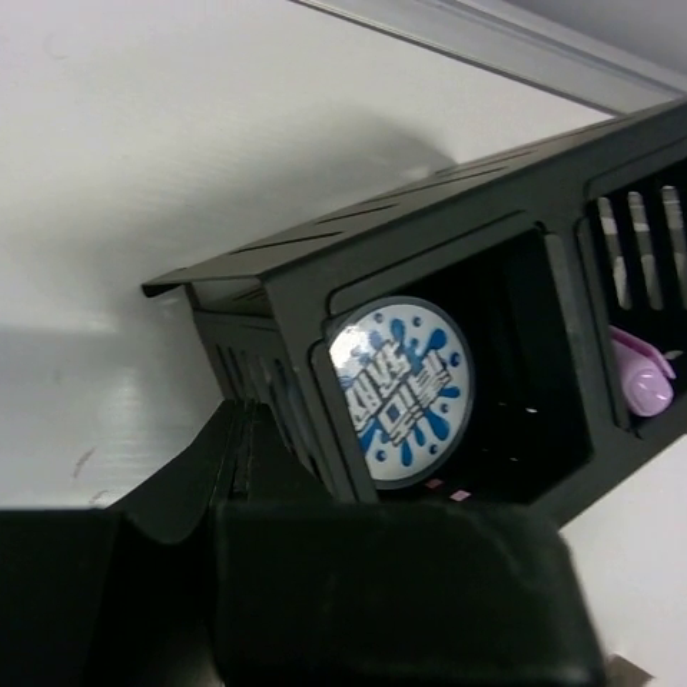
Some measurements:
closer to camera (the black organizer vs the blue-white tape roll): The black organizer.
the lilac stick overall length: 25 mm.
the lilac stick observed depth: 177 mm.
